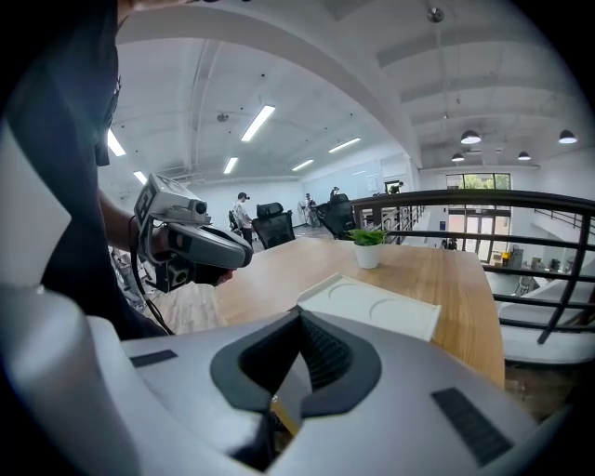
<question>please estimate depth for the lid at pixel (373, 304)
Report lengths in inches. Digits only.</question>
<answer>9.2</answer>
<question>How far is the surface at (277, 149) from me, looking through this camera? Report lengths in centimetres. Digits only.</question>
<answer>465.7</answer>
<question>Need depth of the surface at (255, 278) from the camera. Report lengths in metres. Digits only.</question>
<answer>0.630</answer>
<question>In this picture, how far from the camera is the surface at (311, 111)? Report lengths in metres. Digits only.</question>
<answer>2.943</answer>
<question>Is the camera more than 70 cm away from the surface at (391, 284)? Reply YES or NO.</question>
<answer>NO</answer>
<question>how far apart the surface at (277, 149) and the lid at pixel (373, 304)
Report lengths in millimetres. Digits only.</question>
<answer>5715</answer>
